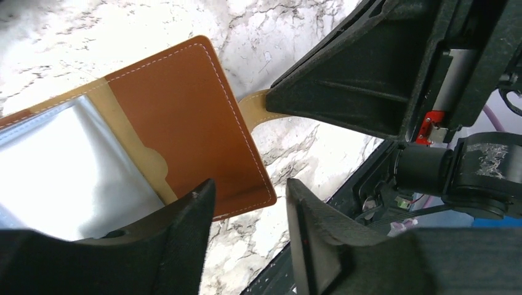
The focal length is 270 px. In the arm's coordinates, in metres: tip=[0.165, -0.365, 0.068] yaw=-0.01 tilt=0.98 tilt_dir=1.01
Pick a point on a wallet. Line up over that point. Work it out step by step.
Wallet: at (142, 134)
Where the gripper would land: (238, 180)
Offset right in the picture: about -0.046 m
Offset up in the picture: about 0.028 m
Picture right, in the arm's axes = (cos(yaw), sin(yaw)) = (cos(-0.01), sin(-0.01)) = (1.000, -0.010)
Picture up, in the arm's axes = (-sin(yaw), cos(yaw)) = (0.010, 1.000)
Move = offset right * picture right + offset up * picture up = -0.046 * (1.000, -0.010) + 0.028 * (0.010, 1.000) = (-0.046, 0.028) m
New position = tip + move = (0.165, -0.365) + (-0.046, 0.028) = (0.119, -0.337) m
Distance to move = sqrt((-0.046)^2 + 0.028^2) = 0.054 m
Lined up already (within 0.02 m)? 0.054 >= 0.02, so no
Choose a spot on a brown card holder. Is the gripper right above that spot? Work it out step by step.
Brown card holder: at (180, 124)
Where the gripper would land: (238, 180)
Offset right in the picture: about -0.031 m
Offset up in the picture: about 0.034 m
Picture right, in the arm's axes = (cos(yaw), sin(yaw)) = (cos(-0.01), sin(-0.01)) = (1.000, -0.010)
Picture up, in the arm's axes = (-sin(yaw), cos(yaw)) = (0.010, 1.000)
Move = offset right * picture right + offset up * picture up = -0.031 * (1.000, -0.010) + 0.034 * (0.010, 1.000) = (-0.031, 0.034) m
New position = tip + move = (0.165, -0.365) + (-0.031, 0.034) = (0.134, -0.331) m
Distance to move = sqrt((-0.031)^2 + 0.034^2) = 0.046 m
Lined up (within 0.02 m)? 0.046 >= 0.02, so no
